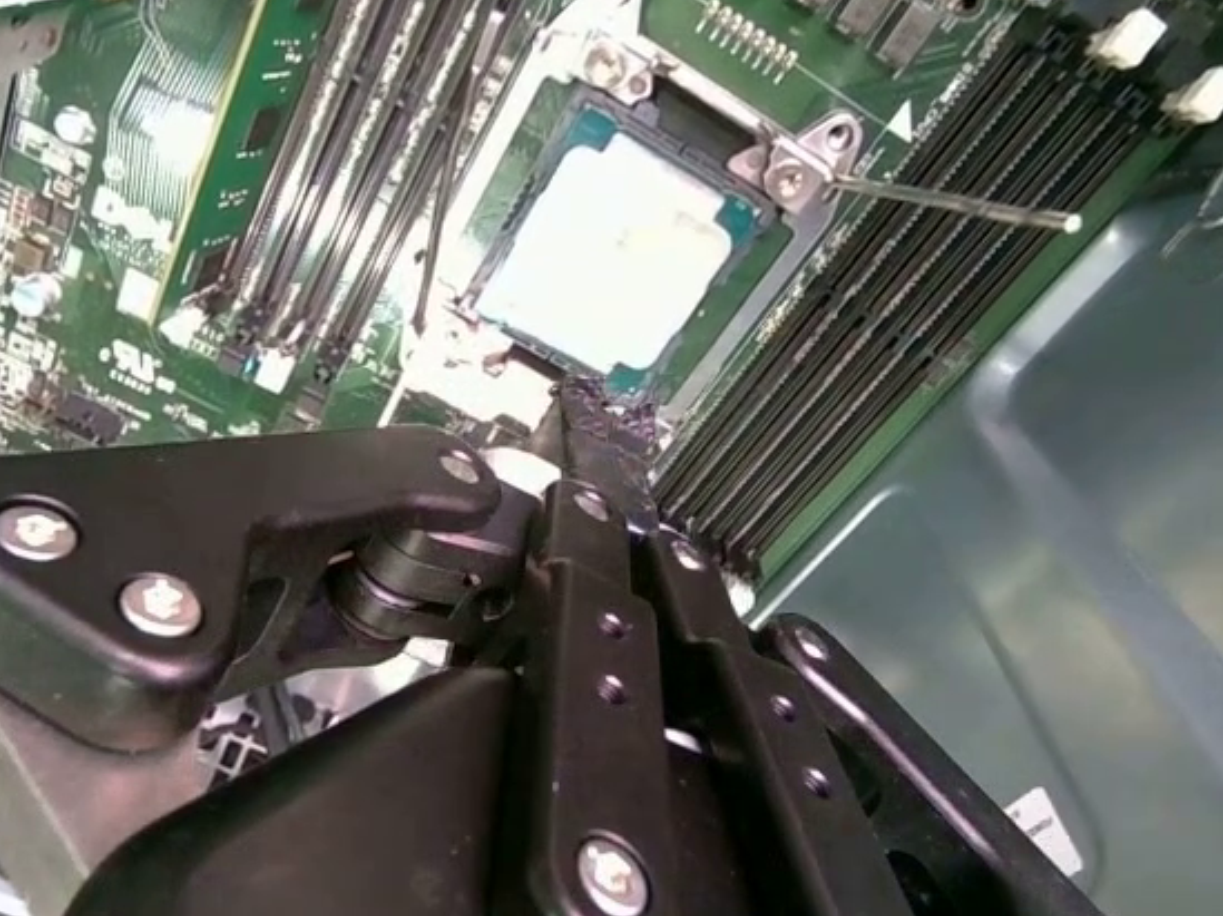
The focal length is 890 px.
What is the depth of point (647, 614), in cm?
10.0
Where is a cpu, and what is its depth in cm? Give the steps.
Pixel: (615, 248)
Endpoints: (557, 347), (671, 166)
Size in the image = sqrt((671 - 557)^2 + (347 - 166)^2) = 214 px
Real size ≈ 4.8 cm
Depth = focal length * real size / size in the image = 890 * 4.8 / 214 = 20.0 cm
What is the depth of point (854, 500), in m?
0.235
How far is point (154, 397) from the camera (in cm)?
23.8
